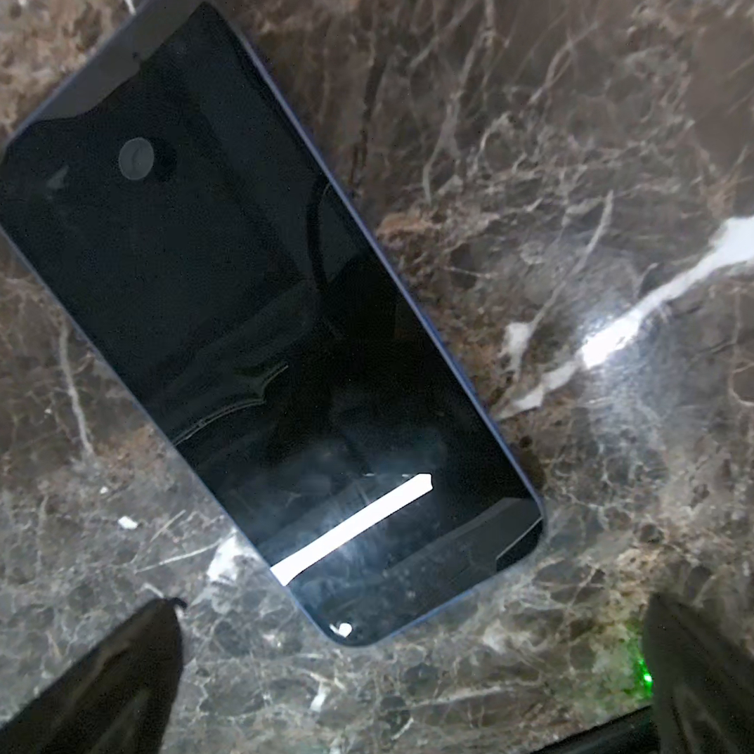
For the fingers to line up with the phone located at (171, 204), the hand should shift 2.1 in left.
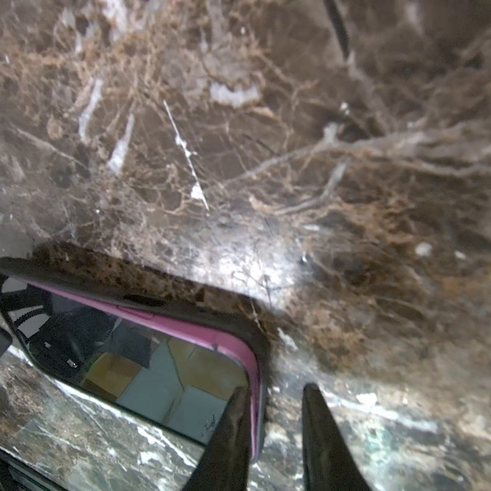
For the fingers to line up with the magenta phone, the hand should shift 2.0 in left.
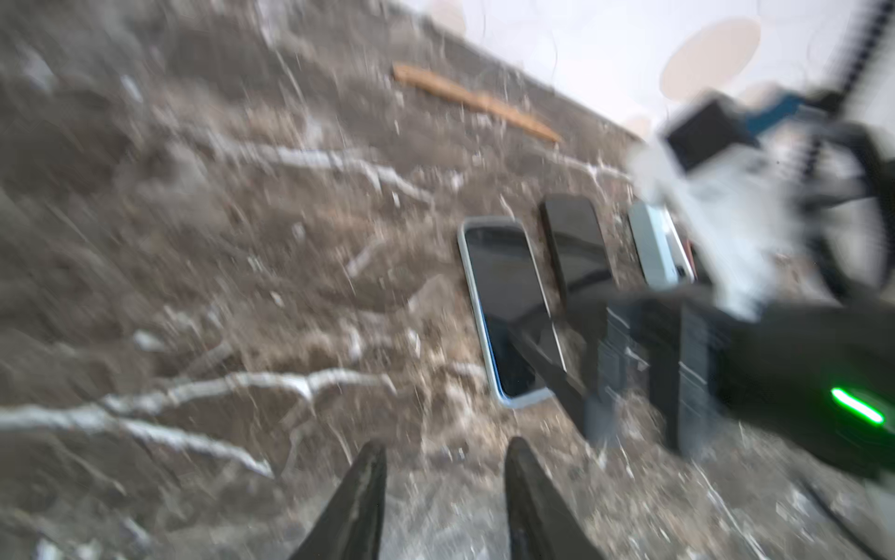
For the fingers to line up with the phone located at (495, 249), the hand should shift 2.1 in right.
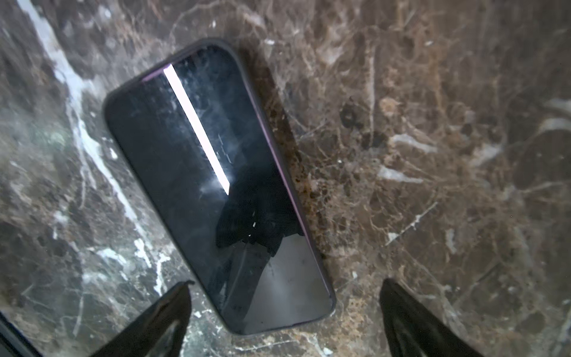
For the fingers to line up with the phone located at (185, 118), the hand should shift 1.7 in left.
